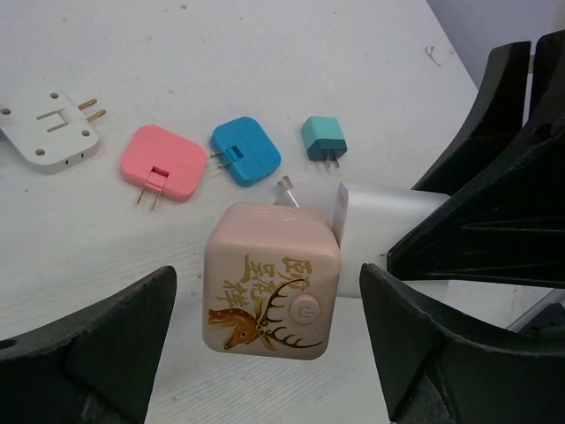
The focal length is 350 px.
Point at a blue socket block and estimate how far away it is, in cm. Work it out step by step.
Pixel: (244, 149)
Endpoints: (226, 123), (263, 178)
Size in the image = √((263 − 226)² + (178 − 123)²) = 66 px
Real size ≈ 6.6 cm
Depth = focal length × real size ÷ size in the image = 350 × 6.6 ÷ 66 = 35.0 cm
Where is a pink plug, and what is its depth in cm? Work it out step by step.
Pixel: (163, 162)
Endpoints: (124, 154), (196, 186)
Size in the image = √((196 − 124)² + (186 − 154)²) = 79 px
Real size ≈ 6.3 cm
Depth = focal length × real size ÷ size in the image = 350 × 6.3 ÷ 79 = 27.9 cm
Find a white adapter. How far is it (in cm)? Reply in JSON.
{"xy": [49, 130], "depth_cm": 26.3}
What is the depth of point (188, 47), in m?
0.374
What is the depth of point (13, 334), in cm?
22.2
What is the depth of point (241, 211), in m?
0.164
